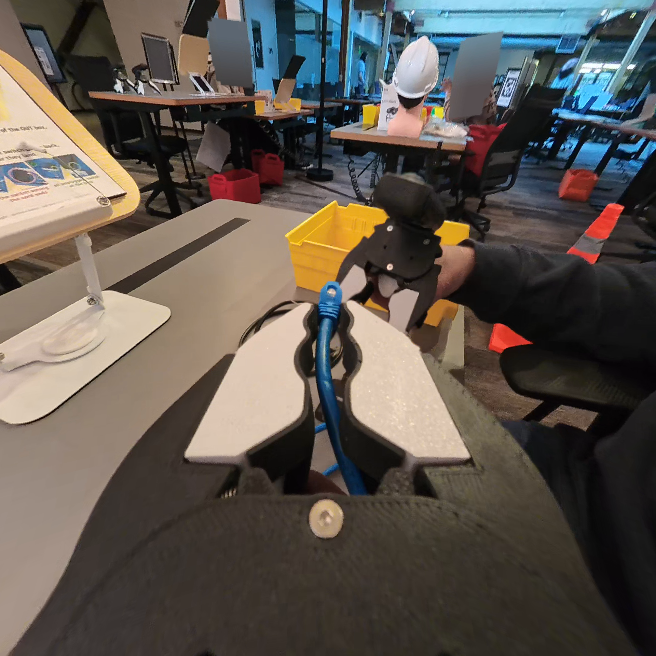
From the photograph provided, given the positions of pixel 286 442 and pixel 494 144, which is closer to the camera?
pixel 286 442

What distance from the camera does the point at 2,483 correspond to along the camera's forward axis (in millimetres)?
262

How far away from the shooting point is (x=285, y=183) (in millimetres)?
3496

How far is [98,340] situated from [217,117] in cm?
262.1

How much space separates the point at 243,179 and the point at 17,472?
2867 mm

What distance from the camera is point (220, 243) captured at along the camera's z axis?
652 mm

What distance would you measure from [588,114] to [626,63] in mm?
844

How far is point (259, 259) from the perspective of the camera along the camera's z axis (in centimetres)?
60.5

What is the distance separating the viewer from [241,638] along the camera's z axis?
0.037 meters

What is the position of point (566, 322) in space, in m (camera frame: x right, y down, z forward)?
(0.268, -0.006, 0.309)

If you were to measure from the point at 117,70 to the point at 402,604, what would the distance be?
3.020 meters

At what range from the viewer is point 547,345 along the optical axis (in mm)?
336

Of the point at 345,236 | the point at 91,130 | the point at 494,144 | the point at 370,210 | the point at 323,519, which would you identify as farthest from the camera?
the point at 91,130

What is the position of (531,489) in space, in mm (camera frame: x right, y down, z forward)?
(42, 33, 57)

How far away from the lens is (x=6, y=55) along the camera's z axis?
1.094ft

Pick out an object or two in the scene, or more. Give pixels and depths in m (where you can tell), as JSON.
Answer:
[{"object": "yellow bin", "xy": [319, 245], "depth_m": 0.440}, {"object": "blue ethernet cord", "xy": [326, 355]}]

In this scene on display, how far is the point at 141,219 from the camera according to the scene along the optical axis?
8.109 feet

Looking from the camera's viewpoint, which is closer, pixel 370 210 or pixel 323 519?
pixel 323 519
